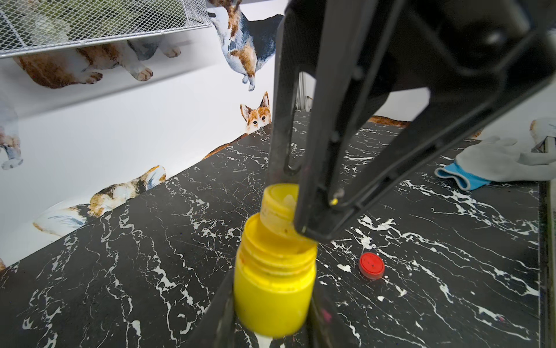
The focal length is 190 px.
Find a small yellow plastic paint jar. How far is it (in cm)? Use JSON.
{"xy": [271, 297], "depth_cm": 6.4}
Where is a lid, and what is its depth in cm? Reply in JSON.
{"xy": [371, 264], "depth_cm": 28.4}
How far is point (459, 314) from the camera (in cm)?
23.2
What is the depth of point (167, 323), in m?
0.270
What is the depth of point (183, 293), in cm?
29.8
